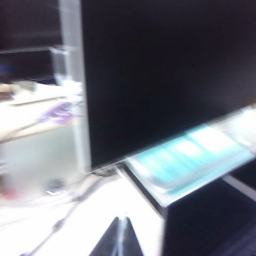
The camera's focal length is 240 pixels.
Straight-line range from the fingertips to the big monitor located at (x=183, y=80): 35.6 centimeters.
